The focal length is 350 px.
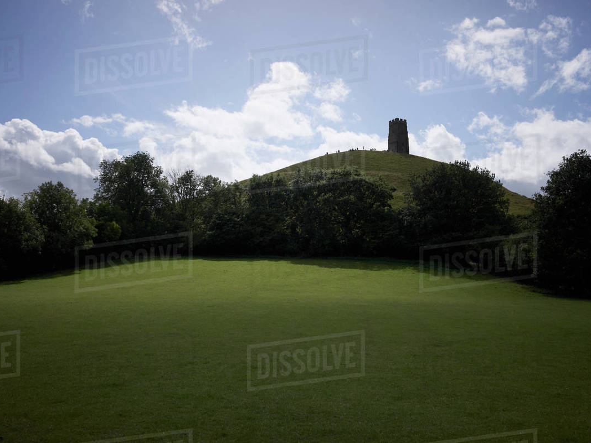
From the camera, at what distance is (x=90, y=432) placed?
7.38m

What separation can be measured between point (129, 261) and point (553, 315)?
50542mm

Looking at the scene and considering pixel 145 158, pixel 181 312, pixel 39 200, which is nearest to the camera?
pixel 181 312

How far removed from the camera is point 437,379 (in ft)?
33.8

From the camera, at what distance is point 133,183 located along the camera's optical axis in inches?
2520

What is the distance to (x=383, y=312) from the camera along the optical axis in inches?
833

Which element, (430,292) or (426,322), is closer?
(426,322)

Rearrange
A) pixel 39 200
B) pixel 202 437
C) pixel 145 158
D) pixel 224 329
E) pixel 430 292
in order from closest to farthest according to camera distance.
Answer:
pixel 202 437 → pixel 224 329 → pixel 430 292 → pixel 39 200 → pixel 145 158

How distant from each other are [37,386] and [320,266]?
38.9 meters

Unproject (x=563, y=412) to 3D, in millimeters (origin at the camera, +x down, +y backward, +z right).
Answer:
(4636, -8284, 6496)

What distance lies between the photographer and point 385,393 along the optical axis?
9.31 m

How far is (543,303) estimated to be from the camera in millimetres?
27364

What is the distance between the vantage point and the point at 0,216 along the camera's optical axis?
1579 inches

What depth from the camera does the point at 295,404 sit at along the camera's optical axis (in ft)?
28.9

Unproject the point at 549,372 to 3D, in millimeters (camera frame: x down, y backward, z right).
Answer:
(4793, -10825, 8028)

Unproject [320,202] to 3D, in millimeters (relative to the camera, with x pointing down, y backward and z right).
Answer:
(-3103, -56199, 4078)

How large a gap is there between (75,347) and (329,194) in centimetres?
4508

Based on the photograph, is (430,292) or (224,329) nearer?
(224,329)

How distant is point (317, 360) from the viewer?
12037 millimetres

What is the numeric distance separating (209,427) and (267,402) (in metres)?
1.75

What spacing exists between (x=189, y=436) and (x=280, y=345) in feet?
20.9

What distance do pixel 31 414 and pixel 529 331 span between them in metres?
19.2
